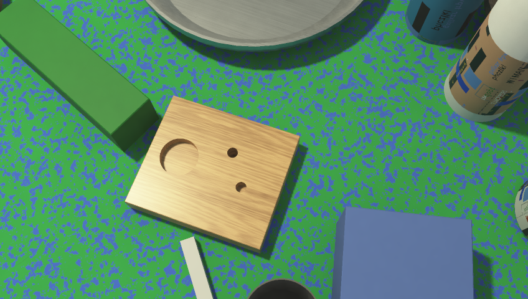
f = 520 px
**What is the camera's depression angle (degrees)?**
approx. 69°

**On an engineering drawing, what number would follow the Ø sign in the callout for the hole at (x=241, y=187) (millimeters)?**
approx. 10 mm

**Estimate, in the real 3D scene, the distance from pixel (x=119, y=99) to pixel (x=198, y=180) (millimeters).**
approx. 99 mm

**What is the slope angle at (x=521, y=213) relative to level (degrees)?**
approx. 90°

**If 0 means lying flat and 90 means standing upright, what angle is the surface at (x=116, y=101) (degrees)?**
approx. 0°

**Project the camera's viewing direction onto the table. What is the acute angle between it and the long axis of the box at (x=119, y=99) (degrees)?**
approx. 47°

